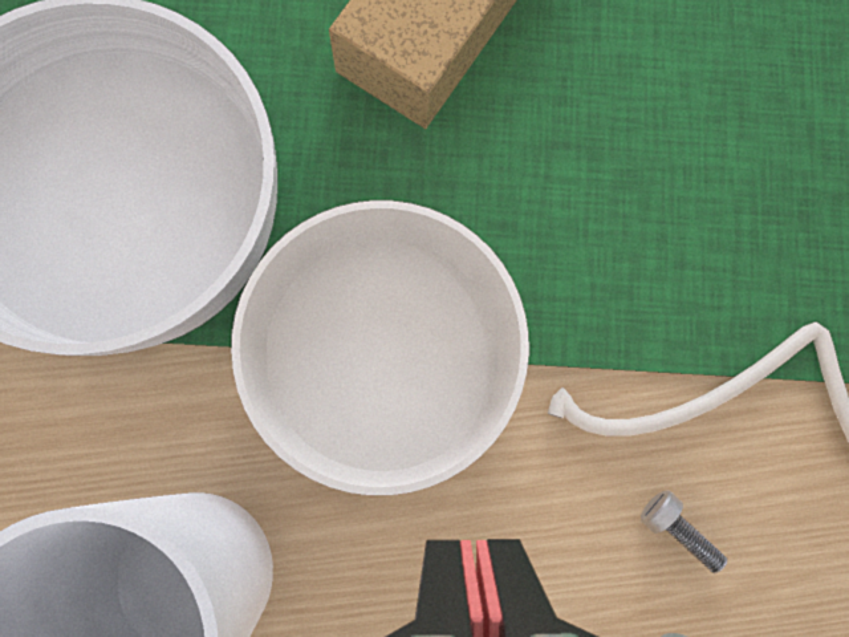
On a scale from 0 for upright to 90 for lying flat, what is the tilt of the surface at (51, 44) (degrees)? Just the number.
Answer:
9
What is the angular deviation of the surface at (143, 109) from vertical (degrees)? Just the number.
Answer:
90
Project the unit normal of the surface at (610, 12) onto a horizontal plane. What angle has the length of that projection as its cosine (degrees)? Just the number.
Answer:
90
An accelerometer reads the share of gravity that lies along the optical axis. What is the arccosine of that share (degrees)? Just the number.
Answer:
9
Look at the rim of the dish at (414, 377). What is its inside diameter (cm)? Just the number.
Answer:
9.3
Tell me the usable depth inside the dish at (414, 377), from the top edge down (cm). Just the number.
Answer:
2.8
